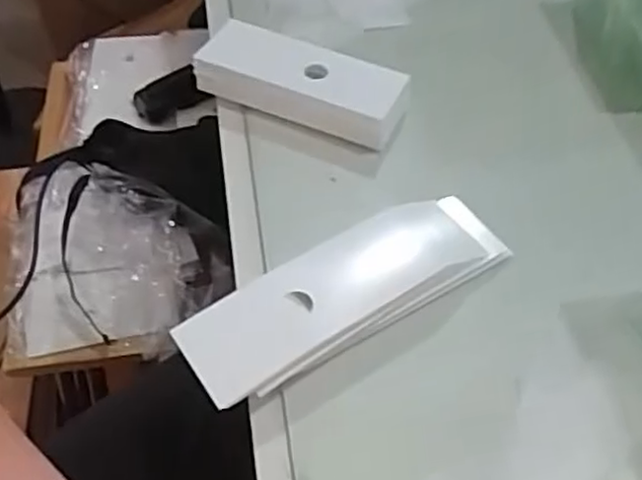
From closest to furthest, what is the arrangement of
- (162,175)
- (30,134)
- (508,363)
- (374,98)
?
(508,363), (374,98), (162,175), (30,134)

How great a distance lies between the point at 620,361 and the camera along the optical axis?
1.232ft

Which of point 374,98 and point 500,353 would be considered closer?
point 500,353

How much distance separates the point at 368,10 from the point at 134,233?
30.7cm

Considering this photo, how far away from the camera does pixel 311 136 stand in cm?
48.3

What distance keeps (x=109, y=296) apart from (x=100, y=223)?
7.2 centimetres

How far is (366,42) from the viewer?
55.3 cm

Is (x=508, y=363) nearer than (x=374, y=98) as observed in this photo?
Yes

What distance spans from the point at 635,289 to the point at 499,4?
307mm

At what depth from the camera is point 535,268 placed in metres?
0.416

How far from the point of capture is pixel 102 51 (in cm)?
90.3

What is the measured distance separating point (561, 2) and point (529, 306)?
340 millimetres

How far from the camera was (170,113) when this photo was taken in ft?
2.587

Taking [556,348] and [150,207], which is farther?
[150,207]

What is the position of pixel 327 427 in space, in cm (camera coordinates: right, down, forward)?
(0.4, 9.6, 35.1)

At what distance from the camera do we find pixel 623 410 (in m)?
0.356

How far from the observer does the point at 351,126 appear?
1.514 ft

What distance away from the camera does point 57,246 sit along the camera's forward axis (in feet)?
2.337

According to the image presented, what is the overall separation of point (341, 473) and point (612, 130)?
321 millimetres

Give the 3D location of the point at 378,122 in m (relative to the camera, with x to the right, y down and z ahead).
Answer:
(0.038, -0.077, 0.451)

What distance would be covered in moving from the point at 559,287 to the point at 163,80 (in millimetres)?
547

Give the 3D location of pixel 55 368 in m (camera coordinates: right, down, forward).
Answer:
(-0.256, 0.124, 0.666)

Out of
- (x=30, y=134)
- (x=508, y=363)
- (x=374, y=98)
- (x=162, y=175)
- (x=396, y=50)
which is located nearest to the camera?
(x=508, y=363)
